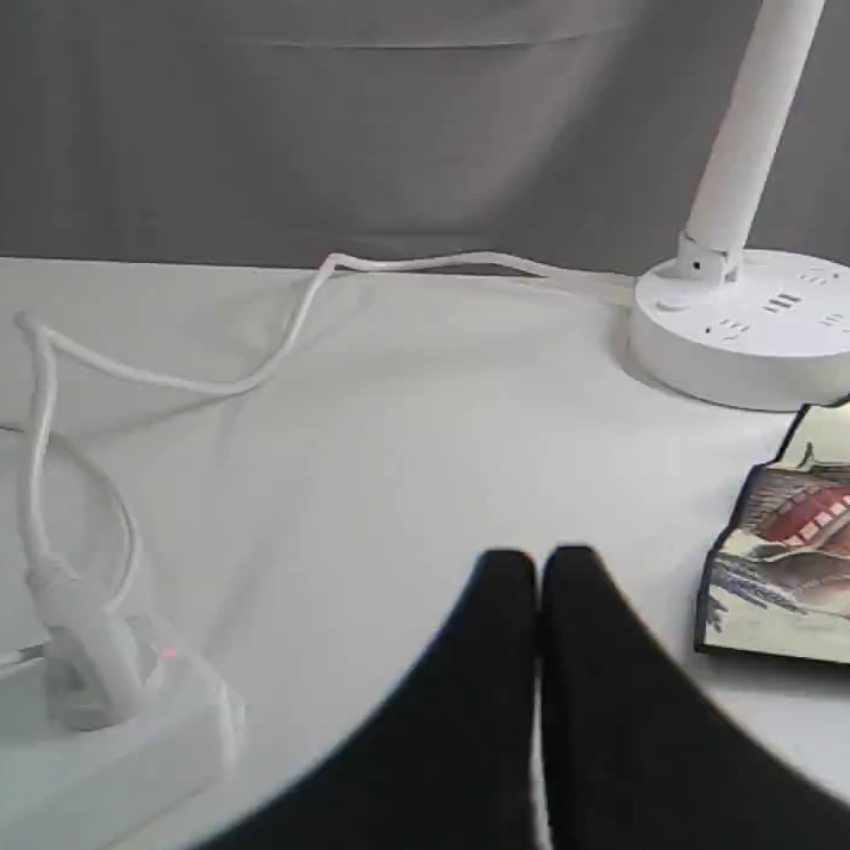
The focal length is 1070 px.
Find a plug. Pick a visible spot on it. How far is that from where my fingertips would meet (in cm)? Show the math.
Where the fingertips would meet: pixel (542, 625), depth ≈ 12.2 cm
Plug: pixel (101, 647), depth ≈ 32.4 cm
Ahead = object depth - fingertip depth = 32.4 - 12.2 = 20.2 cm
Right of the fingertips ≈ -12.9 cm
Down from the fingertips ≈ 5.5 cm
Straight-line distance = √(ahead² + right² + down²) = √(20.2² + (-12.9)² + 5.5²) = 24.6 cm
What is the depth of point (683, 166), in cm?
137.4
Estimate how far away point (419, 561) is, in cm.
44.5
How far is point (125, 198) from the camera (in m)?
1.51
